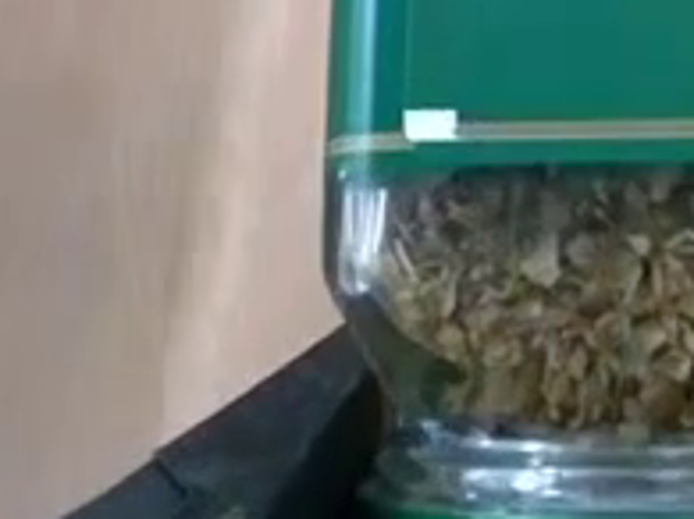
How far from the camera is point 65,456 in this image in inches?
5.61

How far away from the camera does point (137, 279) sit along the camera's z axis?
140mm

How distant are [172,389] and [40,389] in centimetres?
1.6

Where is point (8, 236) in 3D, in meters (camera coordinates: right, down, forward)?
(-0.039, -0.003, 0.143)

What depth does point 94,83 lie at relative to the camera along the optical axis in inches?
5.53

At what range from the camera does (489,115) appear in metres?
0.076

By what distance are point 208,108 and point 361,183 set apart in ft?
0.200

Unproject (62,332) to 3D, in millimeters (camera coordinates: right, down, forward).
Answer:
(-33, 8, 142)

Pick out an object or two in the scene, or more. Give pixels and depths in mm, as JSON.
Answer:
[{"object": "green-lidded jar", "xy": [638, 47], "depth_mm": 74}]

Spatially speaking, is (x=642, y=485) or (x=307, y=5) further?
(x=307, y=5)

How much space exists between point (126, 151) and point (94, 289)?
0.055 feet

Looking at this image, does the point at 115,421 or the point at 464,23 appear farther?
the point at 115,421

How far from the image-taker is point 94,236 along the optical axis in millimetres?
141

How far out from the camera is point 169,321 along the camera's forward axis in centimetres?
13.9

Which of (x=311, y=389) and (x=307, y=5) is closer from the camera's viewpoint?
(x=311, y=389)

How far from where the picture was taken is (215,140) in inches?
5.40

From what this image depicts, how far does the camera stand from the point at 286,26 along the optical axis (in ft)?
0.444
